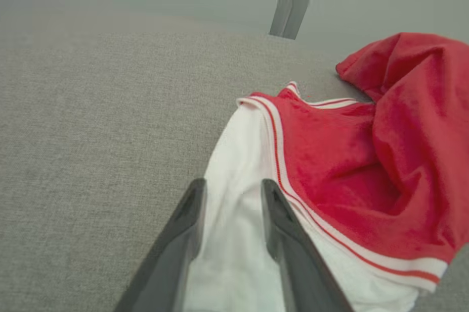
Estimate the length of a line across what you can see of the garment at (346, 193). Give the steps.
Real size: about 13.9 cm
Edge pixels: (249, 97), (437, 283)
Size in the image = sqrt((437 - 249)^2 + (283 - 97)^2) = 264 px
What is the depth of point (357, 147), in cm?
18.2
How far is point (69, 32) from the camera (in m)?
0.272
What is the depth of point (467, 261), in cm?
16.8
